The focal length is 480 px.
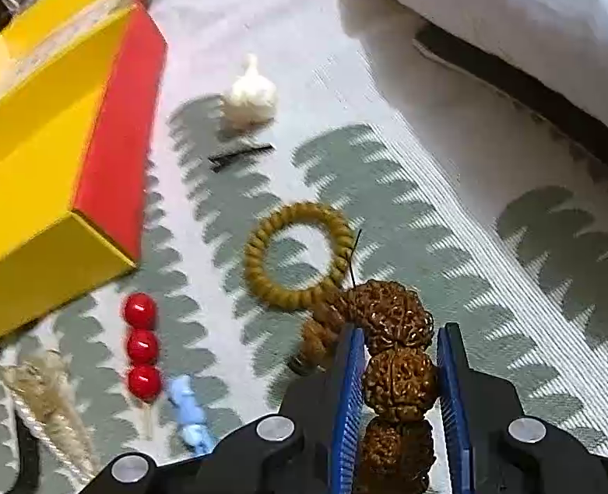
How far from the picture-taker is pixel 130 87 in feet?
1.07

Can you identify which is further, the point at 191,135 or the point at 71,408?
the point at 191,135

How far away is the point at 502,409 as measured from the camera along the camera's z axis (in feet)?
0.28

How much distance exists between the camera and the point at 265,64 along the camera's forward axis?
340mm

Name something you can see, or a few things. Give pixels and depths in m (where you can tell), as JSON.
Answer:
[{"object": "black hair clip", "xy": [233, 155], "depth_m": 0.289}, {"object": "brown walnut-bead bracelet", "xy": [396, 381]}, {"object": "white tassel", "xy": [251, 97], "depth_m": 0.276}, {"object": "tan bead ring", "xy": [297, 255]}, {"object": "small light-blue charm", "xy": [190, 415], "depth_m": 0.218}]

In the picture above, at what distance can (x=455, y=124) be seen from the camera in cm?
25.8

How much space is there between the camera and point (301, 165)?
0.887ft

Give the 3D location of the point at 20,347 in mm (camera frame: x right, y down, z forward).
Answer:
(-216, 76, 313)

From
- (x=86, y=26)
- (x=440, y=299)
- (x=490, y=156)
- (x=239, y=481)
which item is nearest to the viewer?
(x=239, y=481)

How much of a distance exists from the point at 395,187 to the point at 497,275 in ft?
0.24

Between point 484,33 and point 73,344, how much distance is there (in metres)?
0.30

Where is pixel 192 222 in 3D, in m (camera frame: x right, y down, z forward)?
(-0.066, -0.014, 0.279)

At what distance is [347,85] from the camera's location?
0.30 meters

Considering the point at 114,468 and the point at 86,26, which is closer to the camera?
the point at 114,468

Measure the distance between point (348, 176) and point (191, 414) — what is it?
0.15m

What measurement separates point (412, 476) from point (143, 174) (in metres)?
0.27

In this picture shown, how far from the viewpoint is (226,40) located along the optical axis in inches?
14.94

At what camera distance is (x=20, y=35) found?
61.0 cm
